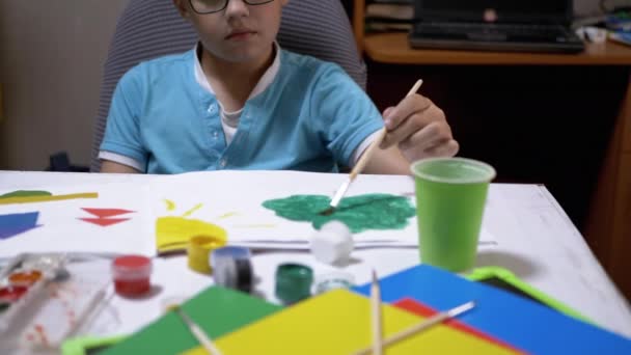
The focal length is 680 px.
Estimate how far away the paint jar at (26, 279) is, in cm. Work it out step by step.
Endpoints: (8, 280), (41, 276)
Physical size ≈ 2.9 cm
Apparent size = √((41 - 8)² + (280 - 276)²) = 33 px
Depth = focal length · physical size / apparent size = 680 · 2.9 / 33 = 59.8 cm
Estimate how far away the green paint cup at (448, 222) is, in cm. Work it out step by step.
Endpoints: (453, 157), (453, 271)
Physical size ≈ 10.7 cm
Apparent size = 271 - 157 = 114 px
Depth = focal length · physical size / apparent size = 680 · 10.7 / 114 = 63.8 cm
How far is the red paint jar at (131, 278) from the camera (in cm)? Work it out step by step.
Endpoints: (131, 255), (131, 297)
Physical size ≈ 3.7 cm
Apparent size = 297 - 255 = 42 px
Depth = focal length · physical size / apparent size = 680 · 3.7 / 42 = 59.9 cm
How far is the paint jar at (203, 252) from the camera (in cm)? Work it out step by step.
Endpoints: (210, 235), (193, 271)
Physical size ≈ 3.7 cm
Apparent size = √((210 - 193)² + (271 - 235)²) = 40 px
Depth = focal length · physical size / apparent size = 680 · 3.7 / 40 = 62.9 cm
